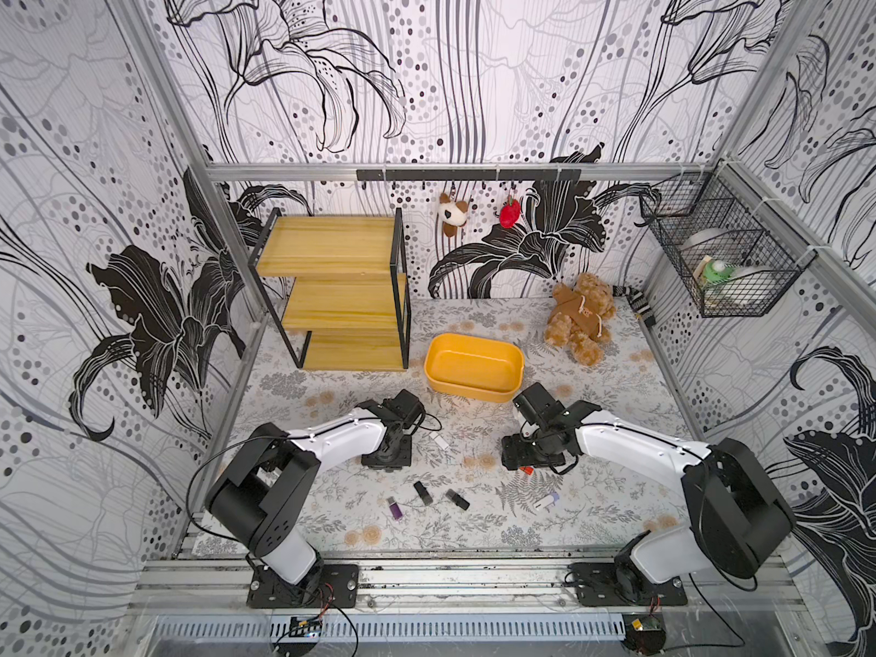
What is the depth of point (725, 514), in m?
0.434
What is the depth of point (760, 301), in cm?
75.9
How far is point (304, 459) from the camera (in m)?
0.473
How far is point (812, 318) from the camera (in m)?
0.722
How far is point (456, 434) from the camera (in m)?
0.953
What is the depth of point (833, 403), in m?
0.680
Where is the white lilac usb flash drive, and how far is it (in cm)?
(553, 497), 85.2 cm
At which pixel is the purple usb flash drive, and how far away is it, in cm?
(396, 509), 84.5 cm
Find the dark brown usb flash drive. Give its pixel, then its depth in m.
(464, 504), 0.850 m
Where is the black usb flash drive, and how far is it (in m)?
(425, 496), 0.859 m
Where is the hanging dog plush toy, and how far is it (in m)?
(453, 213), 0.959 m
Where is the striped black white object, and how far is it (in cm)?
(636, 298), 123.3 cm
